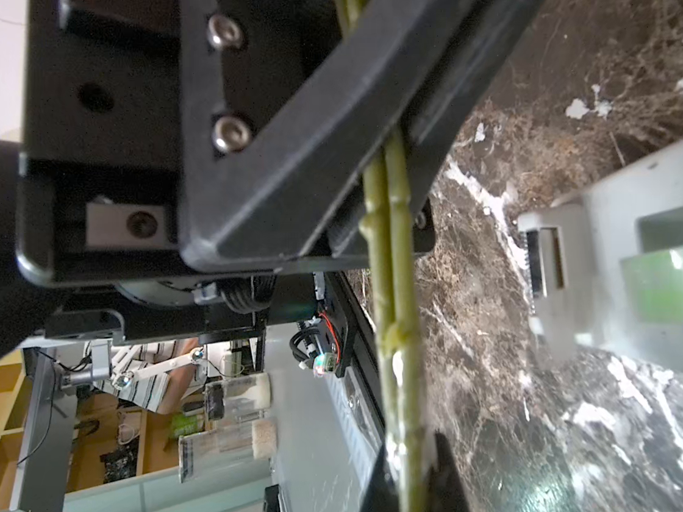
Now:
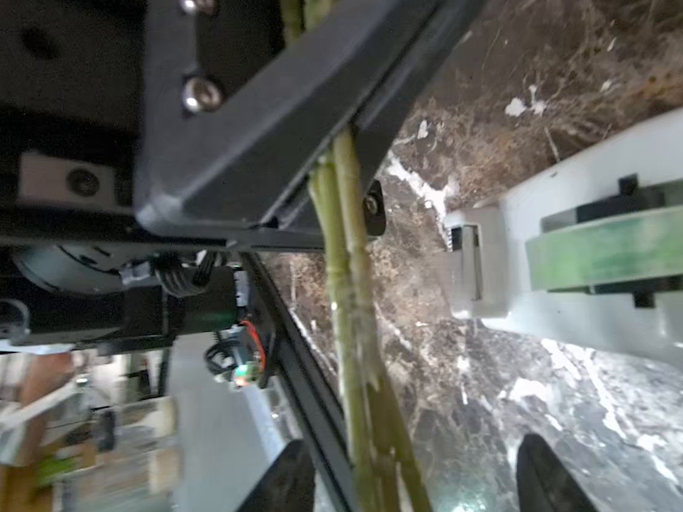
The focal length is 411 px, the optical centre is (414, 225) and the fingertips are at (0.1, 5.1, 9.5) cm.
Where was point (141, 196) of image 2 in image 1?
[183, 237]
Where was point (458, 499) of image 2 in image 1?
out of view
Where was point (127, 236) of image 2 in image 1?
[183, 270]
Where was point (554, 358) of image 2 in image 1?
[622, 385]
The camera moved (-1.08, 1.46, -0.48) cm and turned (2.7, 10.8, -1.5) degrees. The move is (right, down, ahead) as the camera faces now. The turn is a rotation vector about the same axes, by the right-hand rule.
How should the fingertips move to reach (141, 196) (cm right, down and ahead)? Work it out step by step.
Match in image 1: (183, 237)
Lens distortion: small
With the camera's turn undone = (183, 237) rotated by (-2.7, -10.8, 1.5) degrees = (66, 252)
Parallax in x = 66 − 141 = -75 px
Pixels from centre = 66 − 414 = -348 px
Depth = (focal length × move right − pixels from centre × move ahead) ÷ parallax = (411 × (-1.08) − (-348) × (-0.48)) ÷ (-75) = (-443.88 − 167.04) ÷ (-75) = -610.92 ÷ (-75) = 8.1 cm
Right of the camera = (x − centre x) × depth ÷ focal length = (141 − 414) × 8.1 ÷ 411 = -5.4 cm
Down from the camera = (y − centre y) × depth ÷ focal length = (196 − 225) × 8.1 ÷ 411 = -0.6 cm
Offset = (right, down, depth) − fingertips = (-5.4, -0.6, 8.1) − (0.1, 5.1, 9.5) = (-5.5, -5.7, -1.4) cm
If I closed now, would that point be between the fingertips? no
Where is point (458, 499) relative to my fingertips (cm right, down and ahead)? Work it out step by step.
Match in image 1: out of view, so can't triangulate
Depth ≈ 20.4 cm
Right of the camera ≈ 2.2 cm
Down from the camera ≈ 12.7 cm
Offset = (right, down, depth) − fingertips = (2.2, 12.7, 20.4) − (0.1, 5.1, 9.5) = (2.1, 7.6, 10.9) cm
If I closed now, would that point be between the fingertips? no
